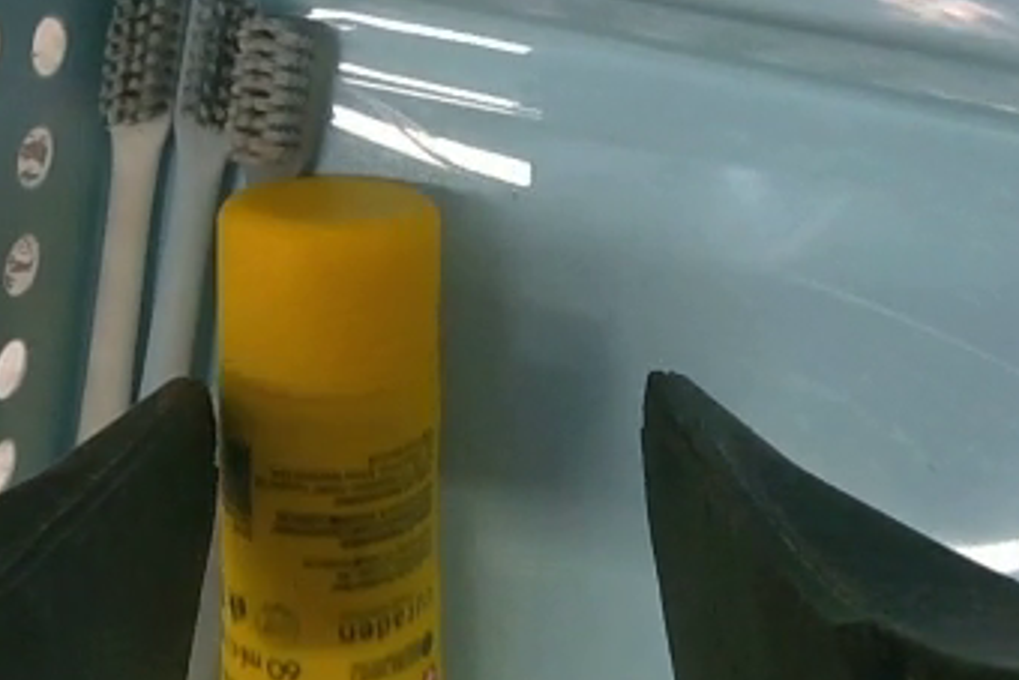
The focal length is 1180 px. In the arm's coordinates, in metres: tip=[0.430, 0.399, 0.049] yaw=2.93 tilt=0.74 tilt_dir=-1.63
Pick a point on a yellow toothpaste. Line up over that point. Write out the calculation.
Yellow toothpaste: pixel (331, 573)
Where the gripper would land: (428, 404)
Error right in the picture ≈ -0.012 m
Error up in the picture ≈ -0.021 m
Picture right, in the arm's axes = (cos(yaw), sin(yaw)) = (cos(2.93), sin(2.93)) = (-0.978, 0.210)
Picture up, in the arm's axes = (-sin(yaw), cos(yaw)) = (-0.210, -0.978)
Move = error right × picture right + error up × picture up = -0.012 × (-0.978, 0.210) + (-0.021) × (-0.210, -0.978) = (0.016, 0.018) m
New position = tip + move = (0.430, 0.399) + (0.016, 0.018) = (0.446, 0.417) m
Distance to move = √(0.016² + 0.018²) = 0.024 m
Lined up before moving (within 0.02 m)? 0.024 ≥ 0.02, so no
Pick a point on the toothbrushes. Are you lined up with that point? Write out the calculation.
Toothbrushes: pixel (190, 94)
Where the gripper would land: (428, 404)
Error right in the picture ≈ -0.034 m
Error up in the picture ≈ 0.039 m
Picture right, in the arm's axes = (cos(yaw), sin(yaw)) = (cos(2.93), sin(2.93)) = (-0.978, 0.210)
Picture up, in the arm's axes = (-sin(yaw), cos(yaw)) = (-0.210, -0.978)
Move = error right × picture right + error up × picture up = -0.034 × (-0.978, 0.210) + 0.039 × (-0.210, -0.978) = (0.025, -0.045) m
New position = tip + move = (0.430, 0.399) + (0.025, -0.045) = (0.455, 0.354) m
Distance to move = √(0.025² + (-0.045)²) = 0.051 m
Lined up (within 0.02 m)? 0.051 ≥ 0.02, so no
